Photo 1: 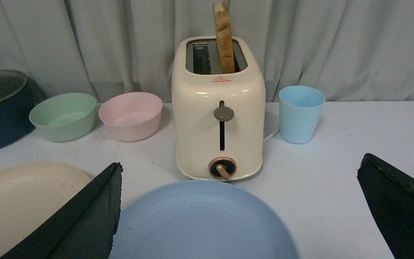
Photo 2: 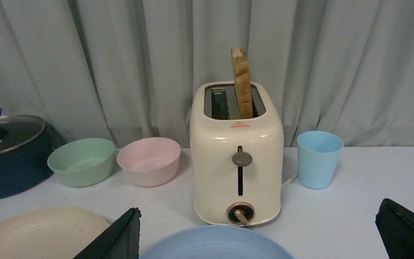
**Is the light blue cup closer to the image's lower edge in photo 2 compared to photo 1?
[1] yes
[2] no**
[1] yes

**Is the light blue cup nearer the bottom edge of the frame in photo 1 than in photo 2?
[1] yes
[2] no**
[2] no

